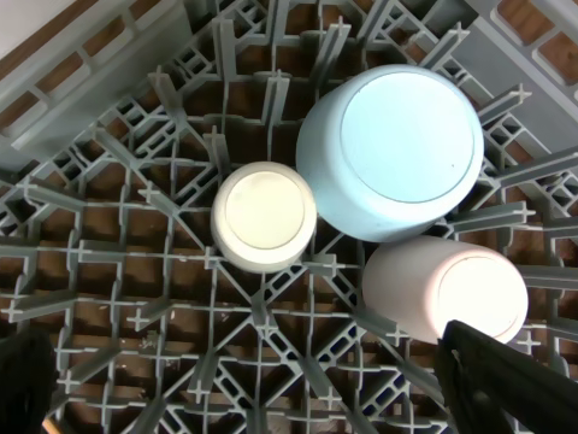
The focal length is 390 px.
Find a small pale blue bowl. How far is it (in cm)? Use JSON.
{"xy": [390, 136], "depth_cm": 23.2}
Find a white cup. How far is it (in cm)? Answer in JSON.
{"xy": [438, 281], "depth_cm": 21.9}
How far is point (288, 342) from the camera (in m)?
0.299
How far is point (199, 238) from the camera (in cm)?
31.4
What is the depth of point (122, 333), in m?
0.312
